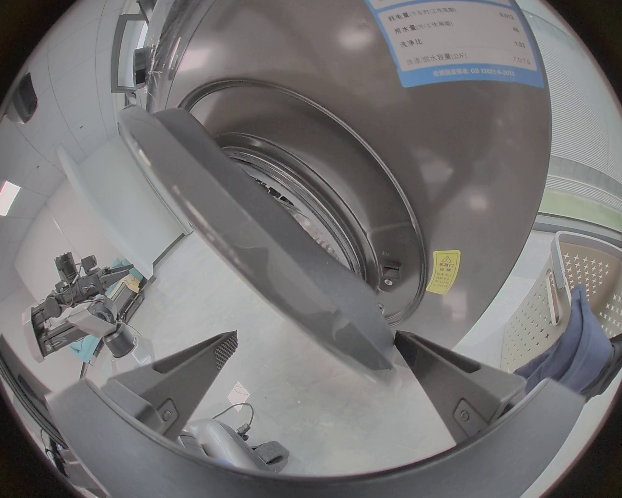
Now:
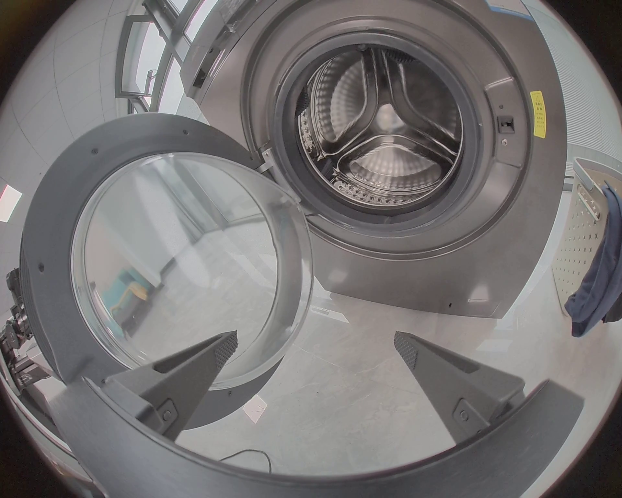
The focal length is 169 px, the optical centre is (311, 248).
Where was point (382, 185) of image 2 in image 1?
hidden
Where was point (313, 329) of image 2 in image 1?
[270, 345]
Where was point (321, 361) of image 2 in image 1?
[272, 373]
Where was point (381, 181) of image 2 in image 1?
hidden
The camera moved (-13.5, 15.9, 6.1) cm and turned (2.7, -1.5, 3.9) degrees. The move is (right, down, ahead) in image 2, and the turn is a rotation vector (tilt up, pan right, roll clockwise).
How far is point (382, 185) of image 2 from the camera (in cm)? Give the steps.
In image 1: hidden, so can't triangulate
Depth: about 45.9 cm
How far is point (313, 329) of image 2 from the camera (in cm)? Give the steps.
In image 1: (270, 345)
Lens distortion: too large to triangulate
Depth: about 56.7 cm
